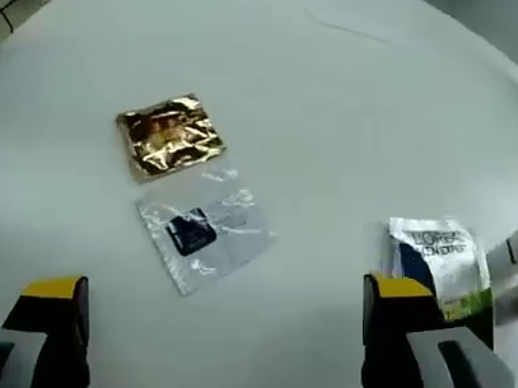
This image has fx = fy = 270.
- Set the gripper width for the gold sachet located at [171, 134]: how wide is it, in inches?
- roughly 2.4 inches
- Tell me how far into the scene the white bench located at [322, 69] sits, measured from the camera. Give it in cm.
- roughly 25.6 centimetres
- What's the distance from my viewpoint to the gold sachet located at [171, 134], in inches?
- roughly 7.3 inches
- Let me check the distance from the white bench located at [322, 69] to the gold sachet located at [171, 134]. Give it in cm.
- roughly 17.2 centimetres
